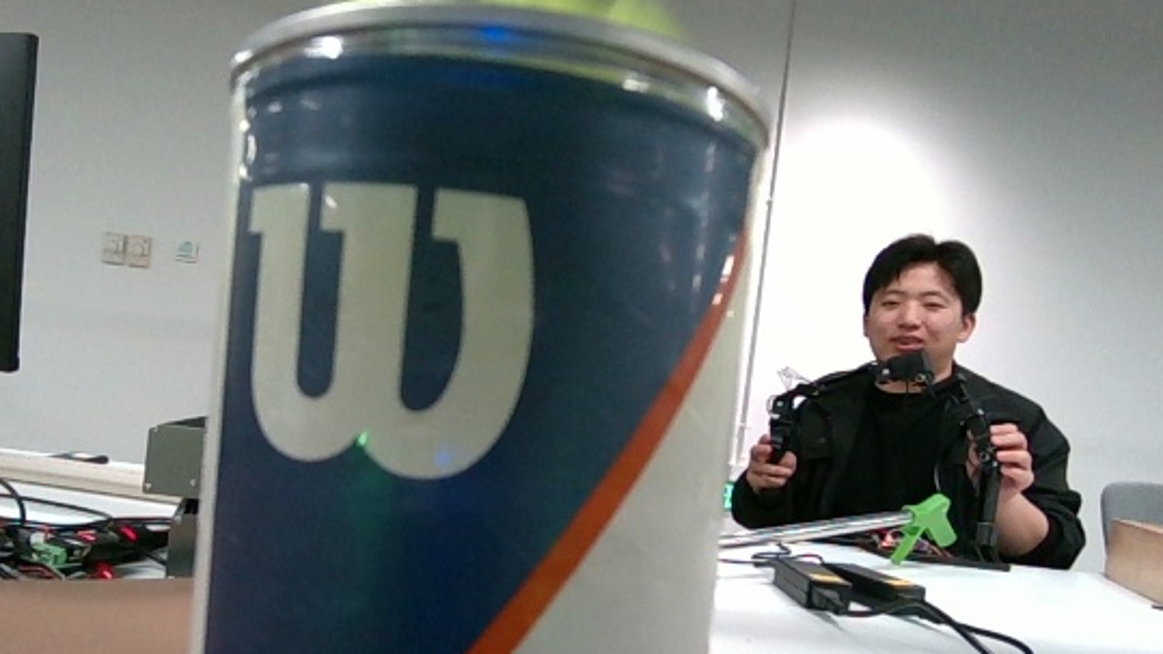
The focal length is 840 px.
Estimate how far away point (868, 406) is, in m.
1.450
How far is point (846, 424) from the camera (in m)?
1.457
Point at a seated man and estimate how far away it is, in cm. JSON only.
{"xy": [879, 441], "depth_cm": 142.2}
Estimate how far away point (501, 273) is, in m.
0.086
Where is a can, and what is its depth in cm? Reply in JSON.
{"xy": [482, 342], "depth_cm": 8.6}
